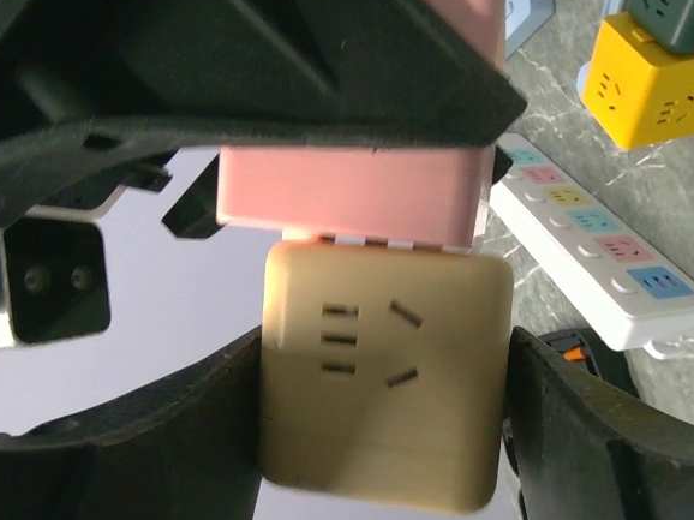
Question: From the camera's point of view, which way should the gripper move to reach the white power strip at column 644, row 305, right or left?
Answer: Right.

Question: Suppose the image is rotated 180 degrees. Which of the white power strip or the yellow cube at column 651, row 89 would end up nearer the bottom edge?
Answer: The yellow cube.

